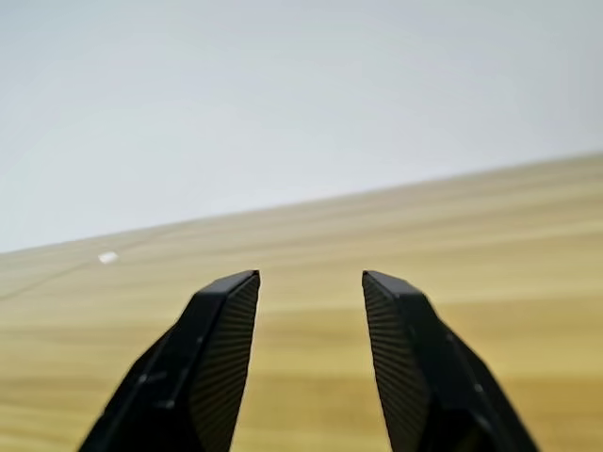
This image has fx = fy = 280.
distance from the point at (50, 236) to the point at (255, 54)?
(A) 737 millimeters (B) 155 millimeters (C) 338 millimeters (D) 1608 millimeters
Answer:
(A) 737 millimeters
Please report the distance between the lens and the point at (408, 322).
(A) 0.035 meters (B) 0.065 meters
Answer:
(B) 0.065 meters
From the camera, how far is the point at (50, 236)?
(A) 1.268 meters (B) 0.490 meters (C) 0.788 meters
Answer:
(C) 0.788 meters
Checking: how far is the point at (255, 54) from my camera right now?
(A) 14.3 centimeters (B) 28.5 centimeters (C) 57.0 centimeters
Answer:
(C) 57.0 centimeters
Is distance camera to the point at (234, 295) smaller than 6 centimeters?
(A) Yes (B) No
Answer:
(B) No
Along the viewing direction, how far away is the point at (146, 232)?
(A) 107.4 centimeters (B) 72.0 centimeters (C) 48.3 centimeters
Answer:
(B) 72.0 centimeters
